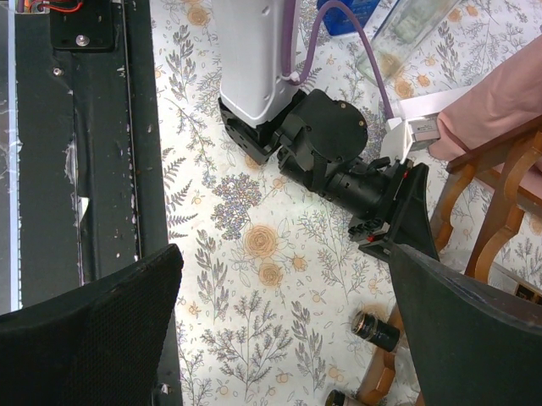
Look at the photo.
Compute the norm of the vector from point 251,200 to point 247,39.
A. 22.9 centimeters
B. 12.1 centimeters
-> A.
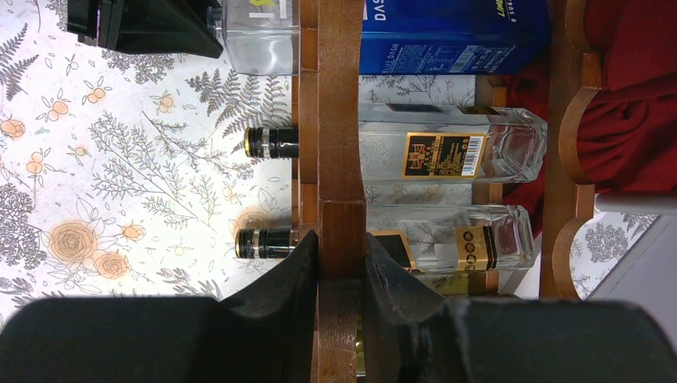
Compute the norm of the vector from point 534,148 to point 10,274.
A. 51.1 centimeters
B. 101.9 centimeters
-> A.
